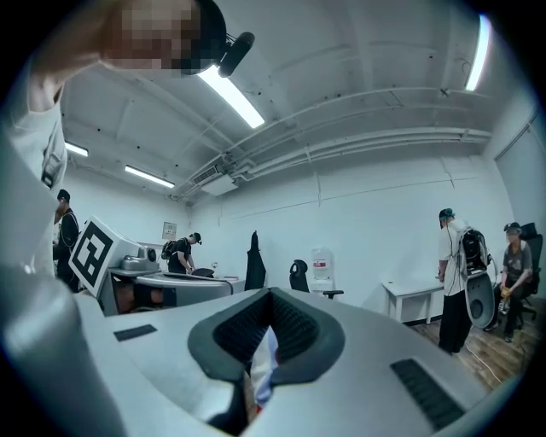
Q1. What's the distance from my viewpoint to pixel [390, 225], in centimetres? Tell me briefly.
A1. The estimated depth of pixel [390, 225] from the camera is 141.7 centimetres.

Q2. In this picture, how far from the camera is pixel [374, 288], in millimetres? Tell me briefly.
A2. In camera coordinates, pixel [374, 288] has a depth of 1347 millimetres.

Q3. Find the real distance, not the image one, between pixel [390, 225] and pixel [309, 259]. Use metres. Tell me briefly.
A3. Pixel [309, 259] lies at a distance from pixel [390, 225] of about 1.271 metres.

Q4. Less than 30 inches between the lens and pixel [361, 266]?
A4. no

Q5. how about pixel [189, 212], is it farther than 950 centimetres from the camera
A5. no

